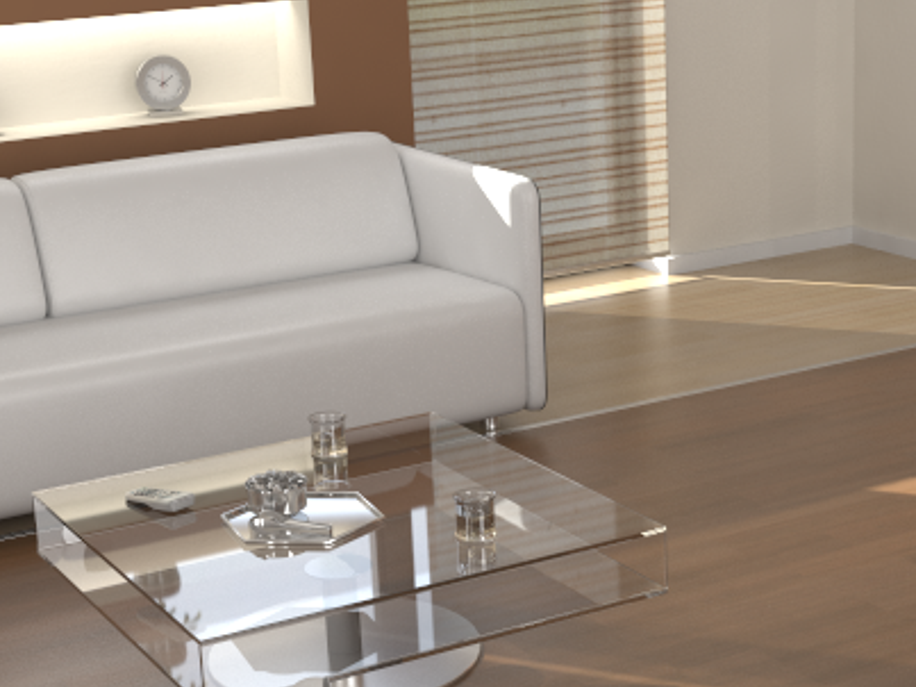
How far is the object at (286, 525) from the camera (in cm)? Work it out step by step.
Edges: (249, 525), (332, 527)
Physical size ≈ 15.2 cm
Size in pixels = √((332 - 249)² + (527 - 525)²) = 83 px
Focal length ≈ 2020 px
Depth = focal length · physical size / size in pixels = 2020 · 15.2 / 83 = 369.9 cm
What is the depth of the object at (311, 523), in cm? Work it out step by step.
Edges: (223, 522), (381, 517)
Physical size ≈ 29.5 cm
Size in pixels = √((381 - 223)² + (522 - 517)²) = 158 px
Depth = focal length · physical size / size in pixels = 2020 · 29.5 / 158 = 377.2 cm
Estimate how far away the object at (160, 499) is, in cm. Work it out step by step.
Edges: (125, 497), (194, 505)
Physical size ≈ 13.3 cm
Size in pixels = √((194 - 125)² + (505 - 497)²) = 69 px
Depth = focal length · physical size / size in pixels = 2020 · 13.3 / 69 = 389.4 cm
